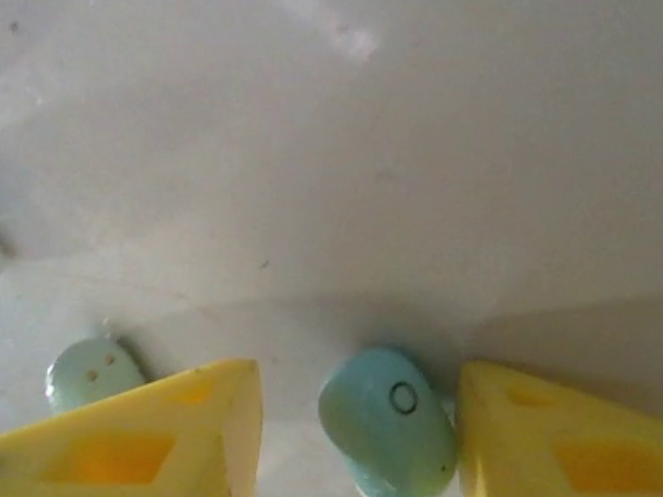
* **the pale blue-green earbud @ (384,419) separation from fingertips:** 8 millimetres.
